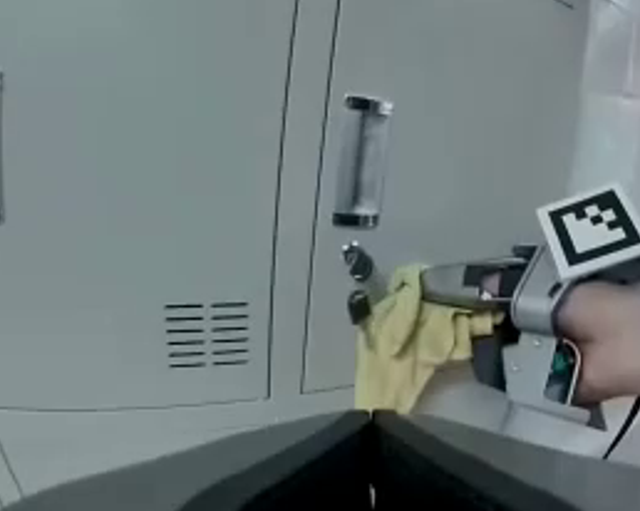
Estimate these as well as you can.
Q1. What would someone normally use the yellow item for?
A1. Wiping and cleaning surfaces

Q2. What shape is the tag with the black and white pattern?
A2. Square

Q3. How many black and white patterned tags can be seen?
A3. There is one patterned tag.

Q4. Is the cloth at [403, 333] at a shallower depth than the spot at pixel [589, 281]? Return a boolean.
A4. false

